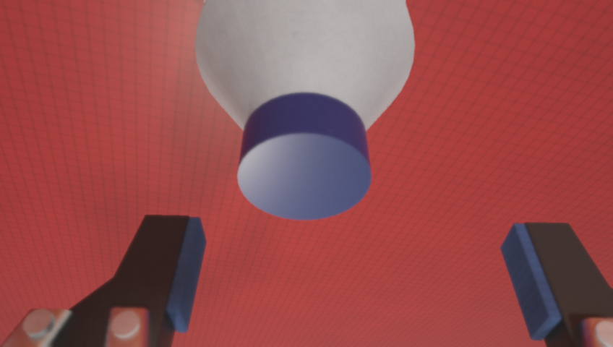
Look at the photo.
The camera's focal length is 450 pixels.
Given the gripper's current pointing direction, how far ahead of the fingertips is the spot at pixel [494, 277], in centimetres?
About 18 cm
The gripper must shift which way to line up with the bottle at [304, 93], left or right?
Left
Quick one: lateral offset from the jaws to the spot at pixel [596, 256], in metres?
0.26 m to the right
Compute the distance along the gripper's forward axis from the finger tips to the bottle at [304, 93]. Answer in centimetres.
About 2 cm
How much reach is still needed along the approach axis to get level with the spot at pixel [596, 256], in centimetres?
About 18 cm
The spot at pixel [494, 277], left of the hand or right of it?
Right
